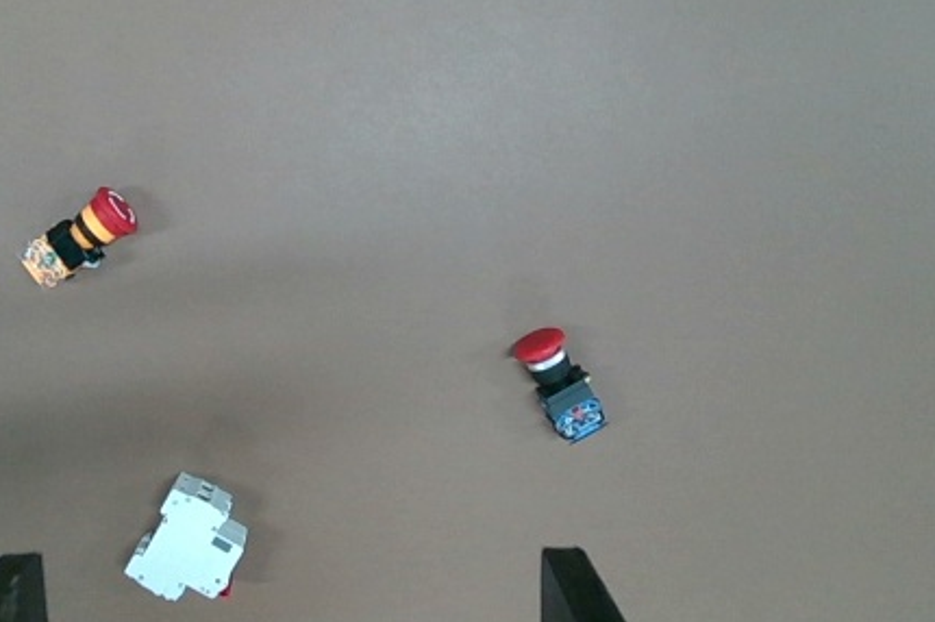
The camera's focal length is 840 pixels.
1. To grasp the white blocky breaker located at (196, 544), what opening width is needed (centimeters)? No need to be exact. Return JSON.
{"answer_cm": 6}
